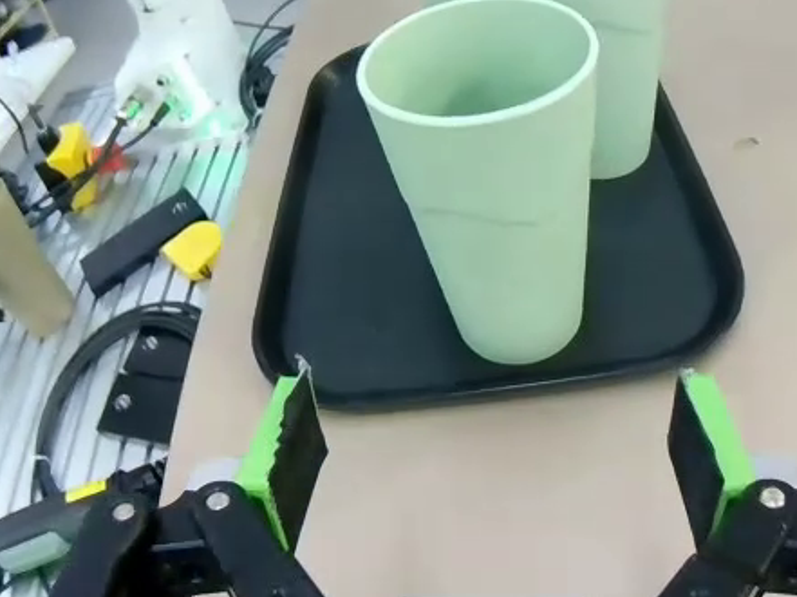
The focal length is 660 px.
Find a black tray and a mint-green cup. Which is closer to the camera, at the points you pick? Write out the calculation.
Black tray: pixel (349, 301), depth: about 35.6 cm
Mint-green cup: pixel (478, 84), depth: about 27.9 cm
Comparison: 27.9 < 35.6
Closer: mint-green cup
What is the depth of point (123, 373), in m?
0.504
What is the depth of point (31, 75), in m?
0.871
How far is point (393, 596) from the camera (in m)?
0.243
